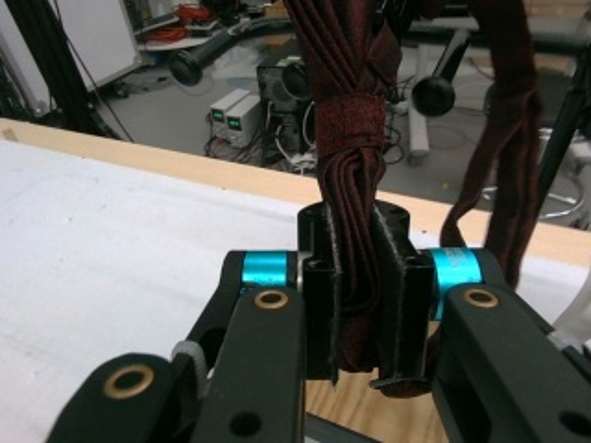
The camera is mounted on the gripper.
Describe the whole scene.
A black gripper with bright blue metallic parts is closed around dark red folded fabric above a white-covered table with a light wooden edge. Another strip of dark red fabric hangs to the right. Behind the table are a grey floor, tangled cables, electronic boxes and black metal bars.
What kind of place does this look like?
It looks like a lab or workshop with equipment and cables on the floor.
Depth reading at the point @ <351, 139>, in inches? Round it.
It's about 3 inches away.
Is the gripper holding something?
Yes, it is.
